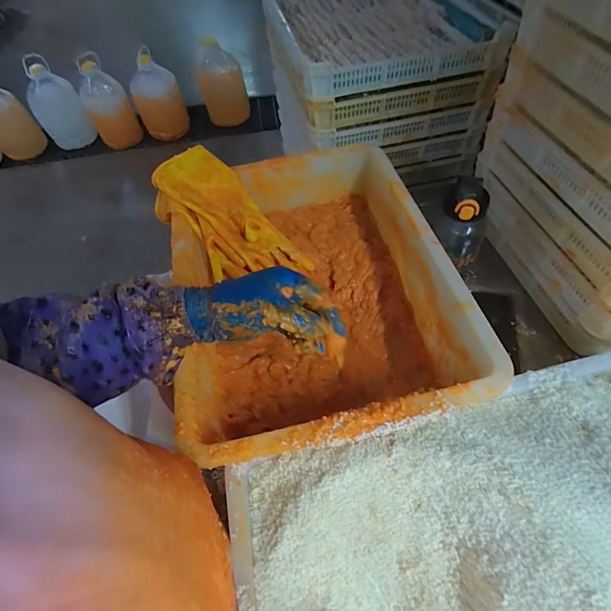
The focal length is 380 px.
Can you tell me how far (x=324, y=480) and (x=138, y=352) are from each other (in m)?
0.232

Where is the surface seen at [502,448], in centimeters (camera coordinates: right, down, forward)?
(20.3, 14.7, 38.8)

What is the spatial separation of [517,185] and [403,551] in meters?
0.598

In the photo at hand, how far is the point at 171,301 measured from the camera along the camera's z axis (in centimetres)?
35.8

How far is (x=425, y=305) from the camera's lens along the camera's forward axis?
2.008 feet

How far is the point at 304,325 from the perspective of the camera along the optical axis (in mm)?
368

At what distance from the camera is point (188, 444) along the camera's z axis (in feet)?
1.348

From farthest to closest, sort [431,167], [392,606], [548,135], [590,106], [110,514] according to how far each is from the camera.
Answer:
1. [431,167]
2. [548,135]
3. [590,106]
4. [392,606]
5. [110,514]

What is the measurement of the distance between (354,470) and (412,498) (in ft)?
0.228

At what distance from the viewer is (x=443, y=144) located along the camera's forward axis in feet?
3.166

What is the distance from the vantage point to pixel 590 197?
533 mm

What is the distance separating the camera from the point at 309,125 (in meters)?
0.867

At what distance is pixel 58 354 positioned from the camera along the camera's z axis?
34.6cm

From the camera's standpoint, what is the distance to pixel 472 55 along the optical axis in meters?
0.835

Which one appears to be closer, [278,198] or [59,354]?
[59,354]

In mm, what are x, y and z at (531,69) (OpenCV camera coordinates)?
(371, -388, 621)

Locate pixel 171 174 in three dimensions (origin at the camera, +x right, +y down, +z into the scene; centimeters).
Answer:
(-25.5, -24.8, 71.7)

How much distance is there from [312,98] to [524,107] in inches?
15.89

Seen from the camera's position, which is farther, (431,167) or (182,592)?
(431,167)

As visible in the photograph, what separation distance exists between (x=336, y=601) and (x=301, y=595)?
0.041 m

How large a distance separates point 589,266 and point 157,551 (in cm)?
65.1

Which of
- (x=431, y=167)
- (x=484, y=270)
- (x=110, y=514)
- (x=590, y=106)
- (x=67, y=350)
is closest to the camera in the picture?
(x=110, y=514)

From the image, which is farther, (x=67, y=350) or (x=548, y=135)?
(x=548, y=135)
